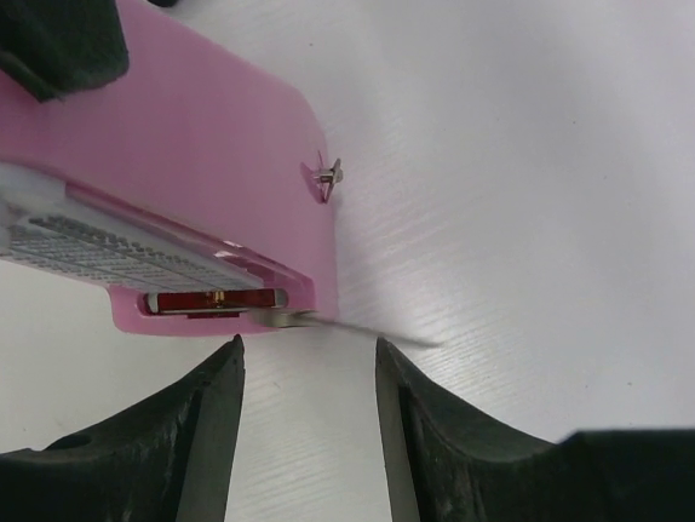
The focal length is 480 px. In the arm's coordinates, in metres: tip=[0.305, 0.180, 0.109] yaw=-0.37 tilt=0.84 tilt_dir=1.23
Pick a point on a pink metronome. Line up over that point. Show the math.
Pink metronome: pixel (170, 182)
Where the gripper would land: (321, 322)
Error right in the picture ≈ -0.018 m
Error up in the picture ≈ 0.041 m
Picture right, in the arm's axes = (cos(yaw), sin(yaw)) = (cos(-0.37), sin(-0.37)) = (0.932, -0.362)
Picture up, in the arm's axes = (-sin(yaw), cos(yaw)) = (0.362, 0.932)
Move = error right × picture right + error up × picture up = -0.018 × (0.932, -0.362) + 0.041 × (0.362, 0.932) = (-0.002, 0.045) m
Target = tip + move = (0.305, 0.180) + (-0.002, 0.045) = (0.303, 0.225) m
Length of the move = √((-0.002)² + 0.045²) = 0.045 m
Already lined up (within 0.02 m)? 0.045 ≥ 0.02, so no
